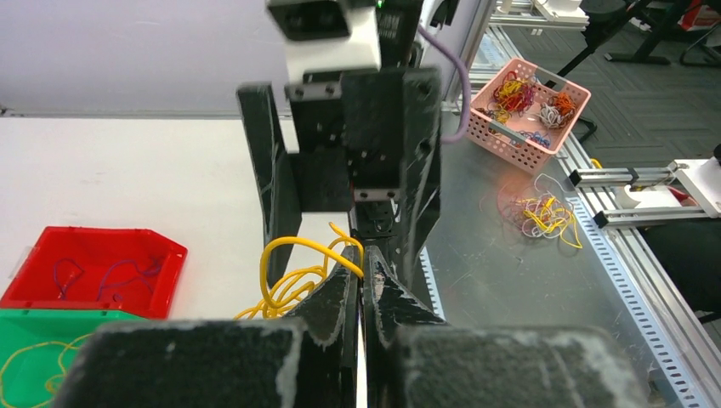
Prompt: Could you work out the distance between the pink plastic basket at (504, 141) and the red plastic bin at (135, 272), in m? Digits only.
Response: 0.734

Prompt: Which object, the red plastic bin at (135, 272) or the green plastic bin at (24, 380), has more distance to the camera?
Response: red plastic bin

